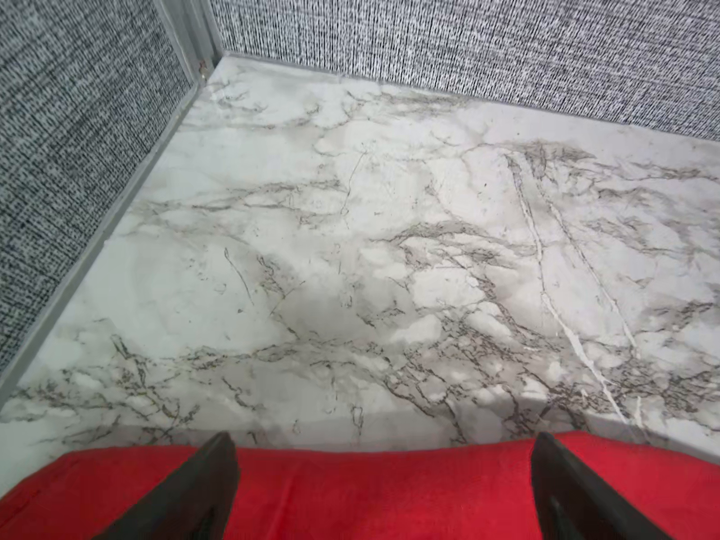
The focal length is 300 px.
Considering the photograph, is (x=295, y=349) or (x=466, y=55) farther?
(x=466, y=55)

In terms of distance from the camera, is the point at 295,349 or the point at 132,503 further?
the point at 295,349

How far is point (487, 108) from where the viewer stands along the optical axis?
1.148 ft

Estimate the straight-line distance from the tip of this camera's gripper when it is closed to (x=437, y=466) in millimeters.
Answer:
84

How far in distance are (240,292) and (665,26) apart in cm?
50.9

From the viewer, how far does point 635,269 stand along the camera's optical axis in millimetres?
252

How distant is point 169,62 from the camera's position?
1.239 feet

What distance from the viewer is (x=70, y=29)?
268mm

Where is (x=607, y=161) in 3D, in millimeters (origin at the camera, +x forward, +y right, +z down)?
(316, 270, -111)

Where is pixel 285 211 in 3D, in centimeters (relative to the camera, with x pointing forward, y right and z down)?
(26.3, -6.3, -4.6)

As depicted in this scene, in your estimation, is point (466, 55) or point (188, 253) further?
point (466, 55)

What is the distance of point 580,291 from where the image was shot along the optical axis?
9.42 inches

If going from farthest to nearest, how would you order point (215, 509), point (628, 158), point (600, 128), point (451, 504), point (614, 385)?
point (600, 128) > point (628, 158) > point (614, 385) > point (451, 504) > point (215, 509)

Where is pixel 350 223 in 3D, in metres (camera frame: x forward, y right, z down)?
(0.260, -0.007, -0.037)

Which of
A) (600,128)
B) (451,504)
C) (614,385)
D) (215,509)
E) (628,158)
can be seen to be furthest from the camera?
(600,128)

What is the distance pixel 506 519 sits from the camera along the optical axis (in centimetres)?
14.8

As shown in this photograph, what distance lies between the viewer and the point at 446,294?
0.762ft

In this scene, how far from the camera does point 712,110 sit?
1.176 feet

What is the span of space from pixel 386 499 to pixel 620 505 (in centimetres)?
11.7

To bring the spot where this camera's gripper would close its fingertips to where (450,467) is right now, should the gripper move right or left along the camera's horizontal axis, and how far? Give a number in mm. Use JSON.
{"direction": "right", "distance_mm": 42}

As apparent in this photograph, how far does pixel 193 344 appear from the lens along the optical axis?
0.206 m

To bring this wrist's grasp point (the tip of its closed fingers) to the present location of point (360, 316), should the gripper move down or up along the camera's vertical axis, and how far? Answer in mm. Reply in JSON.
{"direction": "up", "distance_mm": 20}

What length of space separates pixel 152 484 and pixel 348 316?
135mm

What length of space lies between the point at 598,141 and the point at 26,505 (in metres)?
0.519

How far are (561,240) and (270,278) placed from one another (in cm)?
25.3

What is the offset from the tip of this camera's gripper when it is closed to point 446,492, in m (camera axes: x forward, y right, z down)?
(0.055, 0.038, 0.054)

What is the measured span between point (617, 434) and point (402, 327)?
0.156m
